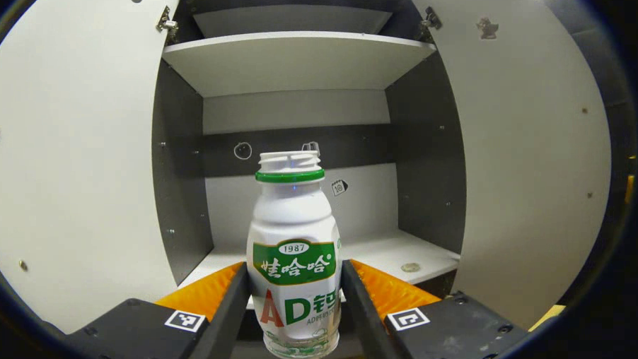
- Find the distance between the spot at pixel column 295, row 172 and the camera. A rough figure will do. Answer in a sentence.
- The camera's distance to the spot at pixel column 295, row 172 comes out to 5 inches.
- From this vantage point, how far off is the spot at pixel column 363, row 294? A rough figure will do. Answer in a sentence.
- From where the picture was taken, the spot at pixel column 363, row 294 is about 4 inches away.
- From where this photo was taken, how far away is the spot at pixel column 296, row 311? A rough figure will do. Answer in a sentence.
- In camera coordinates, the spot at pixel column 296, row 311 has a depth of 5 inches.
- I need to know: is the spot at pixel column 274, row 255 over 8 inches from the camera? Return a boolean.
- False
- Tell me the distance between the camera and the spot at pixel column 285, row 273. A rough figure will do. Answer in a sentence.
- The camera's distance to the spot at pixel column 285, row 273 comes out to 5 inches.
- Given 4 inches, is the spot at pixel column 322, row 248 nearer the camera than that? Return a boolean.
- False
- Can you tell how far the spot at pixel column 259, row 296 is from the camera? A rough figure will do. Answer in a sentence.
- From the lens, the spot at pixel column 259, row 296 is about 5 inches away.
- how far away is the spot at pixel column 296, row 311 from the spot at pixel column 295, row 172
A rough figure will do. Reply in plain English.
- Straight-line distance, the spot at pixel column 295, row 172 to the spot at pixel column 296, row 311: 4 inches.
